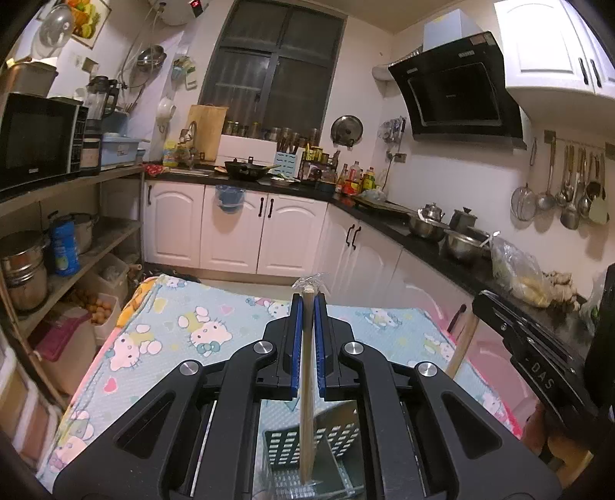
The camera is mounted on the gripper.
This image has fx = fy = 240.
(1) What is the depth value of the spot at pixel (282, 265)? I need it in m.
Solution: 1.69
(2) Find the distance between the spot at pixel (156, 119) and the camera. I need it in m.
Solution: 1.29
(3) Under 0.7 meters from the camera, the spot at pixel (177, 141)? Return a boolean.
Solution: False
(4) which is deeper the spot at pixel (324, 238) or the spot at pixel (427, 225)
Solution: spot at pixel (324, 238)
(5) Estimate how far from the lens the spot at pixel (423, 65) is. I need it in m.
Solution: 0.95
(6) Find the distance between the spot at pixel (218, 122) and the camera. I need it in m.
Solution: 1.66
